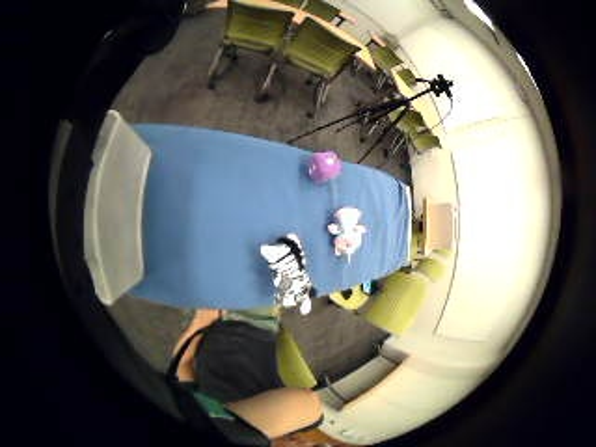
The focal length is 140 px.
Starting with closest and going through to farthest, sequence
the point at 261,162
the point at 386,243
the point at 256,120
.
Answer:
the point at 261,162 < the point at 386,243 < the point at 256,120

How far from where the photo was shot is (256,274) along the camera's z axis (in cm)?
32.3

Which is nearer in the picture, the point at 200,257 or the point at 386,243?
the point at 200,257

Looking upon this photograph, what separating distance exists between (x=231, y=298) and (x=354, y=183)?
0.543m

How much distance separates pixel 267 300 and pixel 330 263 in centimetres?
22.9

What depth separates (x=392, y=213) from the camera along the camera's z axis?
61.7cm

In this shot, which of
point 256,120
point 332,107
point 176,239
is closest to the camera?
point 176,239

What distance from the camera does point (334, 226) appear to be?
42.8cm

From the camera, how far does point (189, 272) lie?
24.9 cm

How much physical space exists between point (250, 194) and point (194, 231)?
0.525 feet

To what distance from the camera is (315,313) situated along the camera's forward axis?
4.474 feet

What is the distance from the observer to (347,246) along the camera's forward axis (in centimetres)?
42.0

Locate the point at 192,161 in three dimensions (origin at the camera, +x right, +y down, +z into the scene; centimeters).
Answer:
(-26.2, -12.9, 26.7)

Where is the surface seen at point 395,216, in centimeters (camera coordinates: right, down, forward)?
(47.3, 1.0, 63.2)

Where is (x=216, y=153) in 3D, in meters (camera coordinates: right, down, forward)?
(-0.212, -0.152, 0.296)

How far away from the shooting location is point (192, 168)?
26.7 centimetres

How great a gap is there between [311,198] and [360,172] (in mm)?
260

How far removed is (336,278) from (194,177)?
516 millimetres

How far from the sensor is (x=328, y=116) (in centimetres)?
145.8

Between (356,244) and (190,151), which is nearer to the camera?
(190,151)

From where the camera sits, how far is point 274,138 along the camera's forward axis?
1.138 metres

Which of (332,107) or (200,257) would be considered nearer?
(200,257)

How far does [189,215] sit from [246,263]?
17.7 cm
